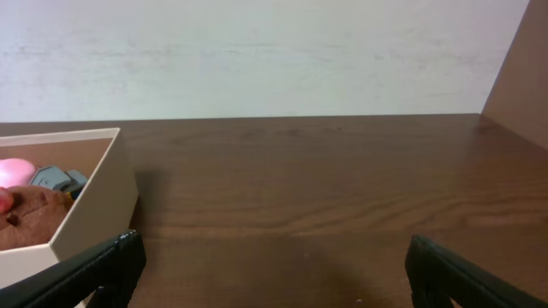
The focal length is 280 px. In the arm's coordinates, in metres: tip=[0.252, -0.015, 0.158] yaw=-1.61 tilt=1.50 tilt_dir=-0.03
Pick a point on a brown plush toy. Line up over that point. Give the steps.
Brown plush toy: pixel (35, 206)
Going straight down, the gripper lands: below the image
Gap right in the image ≈ -0.194 m
Gap up in the image ≈ 0.105 m
Image right, in the arm's axes = (cos(yaw), sin(yaw)) = (cos(-1.61), sin(-1.61)) = (-0.039, -0.999)
Image up, in the arm's axes = (-sin(yaw), cos(yaw)) = (0.999, -0.039)
Move = gap right × image right + gap up × image up = -0.194 × (-0.039, -0.999) + 0.105 × (0.999, -0.039) = (0.112, 0.190) m
New position = tip + move = (0.252, -0.015) + (0.112, 0.190) = (0.364, 0.175) m
Length of the move = √(0.112² + 0.190²) = 0.221 m
Lined up already (within 0.02 m)? 0.221 ≥ 0.02, so no
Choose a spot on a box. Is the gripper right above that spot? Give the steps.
Box: pixel (86, 151)
Going straight down, the gripper lands: below the image
Gap right in the image ≈ -0.226 m
Gap up in the image ≈ 0.220 m
Image right, in the arm's axes = (cos(yaw), sin(yaw)) = (cos(-1.61), sin(-1.61)) = (-0.039, -0.999)
Image up, in the arm's axes = (-sin(yaw), cos(yaw)) = (0.999, -0.039)
Move = gap right × image right + gap up × image up = -0.226 × (-0.039, -0.999) + 0.220 × (0.999, -0.039) = (0.229, 0.217) m
New position = tip + move = (0.252, -0.015) + (0.229, 0.217) = (0.481, 0.202) m
Length of the move = √(0.229² + 0.217²) = 0.315 m
Lined up (within 0.02 m)? 0.315 ≥ 0.02, so no
